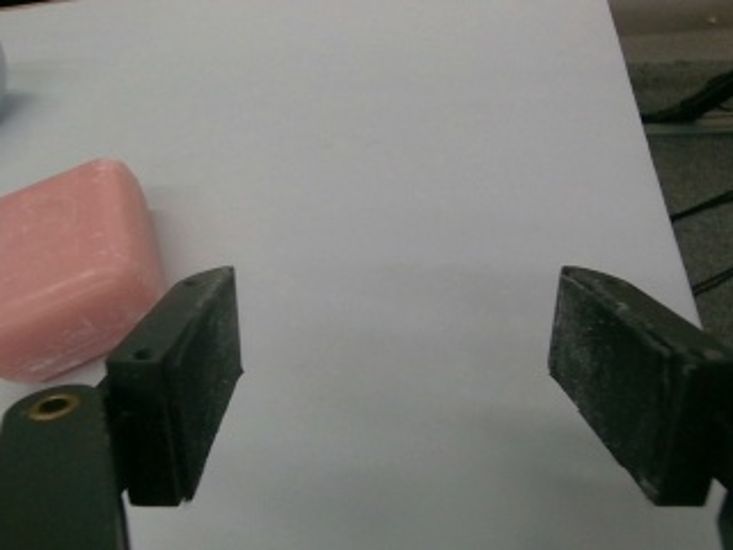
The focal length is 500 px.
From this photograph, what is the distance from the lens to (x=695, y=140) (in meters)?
1.085

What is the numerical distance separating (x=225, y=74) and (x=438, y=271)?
0.640 feet

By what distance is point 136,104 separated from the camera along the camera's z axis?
0.909ft

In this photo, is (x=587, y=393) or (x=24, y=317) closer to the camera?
(x=587, y=393)

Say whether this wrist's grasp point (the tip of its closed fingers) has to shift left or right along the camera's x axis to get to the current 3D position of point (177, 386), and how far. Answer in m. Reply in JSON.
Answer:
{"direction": "left", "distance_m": 0.033}

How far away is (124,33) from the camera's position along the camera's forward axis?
36.0 centimetres

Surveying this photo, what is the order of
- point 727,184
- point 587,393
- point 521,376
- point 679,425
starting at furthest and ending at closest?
point 727,184, point 521,376, point 587,393, point 679,425

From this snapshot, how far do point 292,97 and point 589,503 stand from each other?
21.4cm

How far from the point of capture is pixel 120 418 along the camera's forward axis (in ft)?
0.216

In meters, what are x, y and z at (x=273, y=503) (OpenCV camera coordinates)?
(-0.023, 0.055, 0.120)

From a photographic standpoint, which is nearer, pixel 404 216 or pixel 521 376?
pixel 521 376

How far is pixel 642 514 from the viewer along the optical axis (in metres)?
0.107

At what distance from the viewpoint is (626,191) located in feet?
0.547

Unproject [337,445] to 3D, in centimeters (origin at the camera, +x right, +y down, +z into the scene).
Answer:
(-0.7, 4.4, 12.7)

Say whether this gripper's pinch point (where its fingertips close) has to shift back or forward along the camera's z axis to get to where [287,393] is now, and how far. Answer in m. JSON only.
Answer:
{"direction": "forward", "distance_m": 0.027}

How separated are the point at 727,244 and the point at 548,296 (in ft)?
3.206

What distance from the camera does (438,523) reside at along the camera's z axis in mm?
112

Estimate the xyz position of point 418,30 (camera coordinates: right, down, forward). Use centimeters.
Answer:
(2.8, -13.3, 27.0)

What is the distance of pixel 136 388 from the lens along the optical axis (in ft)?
0.215

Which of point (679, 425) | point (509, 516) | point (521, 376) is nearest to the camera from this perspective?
point (679, 425)

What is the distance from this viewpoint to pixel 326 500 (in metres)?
0.119

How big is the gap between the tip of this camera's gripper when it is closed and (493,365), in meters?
0.039

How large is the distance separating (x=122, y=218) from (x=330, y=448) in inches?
3.95

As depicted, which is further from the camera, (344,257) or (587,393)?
(344,257)

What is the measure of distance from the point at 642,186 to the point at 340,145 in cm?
11.6

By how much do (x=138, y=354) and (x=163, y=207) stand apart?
0.505ft

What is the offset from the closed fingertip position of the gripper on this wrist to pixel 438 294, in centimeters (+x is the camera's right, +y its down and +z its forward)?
(1.5, 0.0, 4.0)
